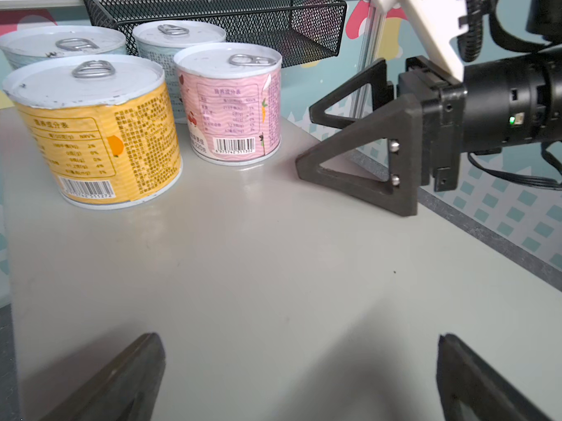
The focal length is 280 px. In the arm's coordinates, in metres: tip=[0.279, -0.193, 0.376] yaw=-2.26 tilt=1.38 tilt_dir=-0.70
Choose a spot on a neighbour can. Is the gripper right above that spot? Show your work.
Neighbour can: pixel (38, 43)
Spot straight below the gripper: (292, 377)
Error right in the image ≈ -0.177 m
Error up in the image ≈ 0.164 m
Image right, in the arm's axes = (cos(yaw), sin(yaw)) = (cos(-2.26), sin(-2.26)) = (-0.636, -0.772)
Image up, in the arm's axes = (-sin(yaw), cos(yaw)) = (0.772, -0.636)
Move = error right * image right + error up * image up = -0.177 * (-0.636, -0.772) + 0.164 * (0.772, -0.636) = (0.239, 0.032) m
Goal = tip + move = (0.279, -0.193) + (0.239, 0.032) = (0.518, -0.161) m
Distance to move = sqrt(0.239^2 + 0.032^2) = 0.241 m
Lined up (within 0.02 m)? 0.241 >= 0.02, so no
